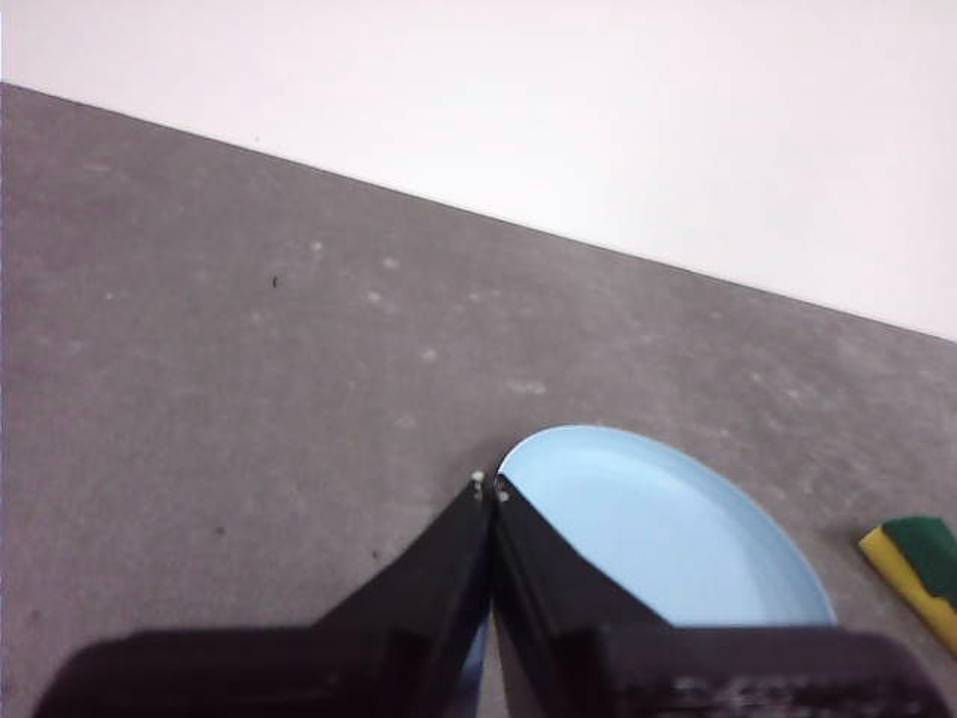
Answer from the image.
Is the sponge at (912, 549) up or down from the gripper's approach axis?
Down

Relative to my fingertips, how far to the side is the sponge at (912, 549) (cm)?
Right: 28.2cm

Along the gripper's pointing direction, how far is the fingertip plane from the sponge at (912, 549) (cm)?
Approximately 26.7cm

